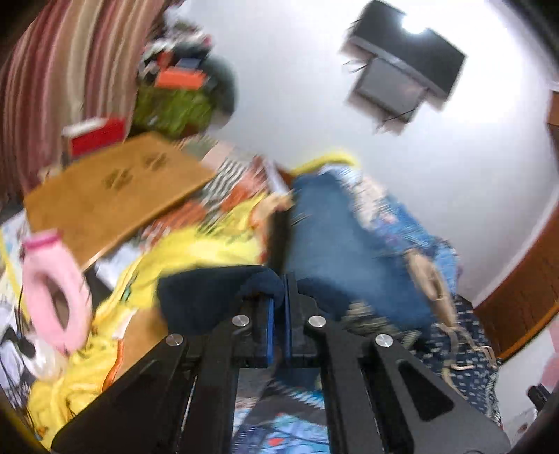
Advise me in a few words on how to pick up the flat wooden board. Grip it by an edge, keeping it level.
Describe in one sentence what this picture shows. A tilted view from above a dark gripper shows a cluttered bed heaped with clothes and patterned fabrics, with a wooden board and a pink object on the left and dark screens on the white wall behind.
How far apart are the wooden lap table seen at <112, 189> and pixel <393, 357> in real space, point to point? Somewhere around 553 millimeters.
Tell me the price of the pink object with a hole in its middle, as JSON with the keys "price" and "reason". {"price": null, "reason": "The photo shows no price for it, so I can't tell."}
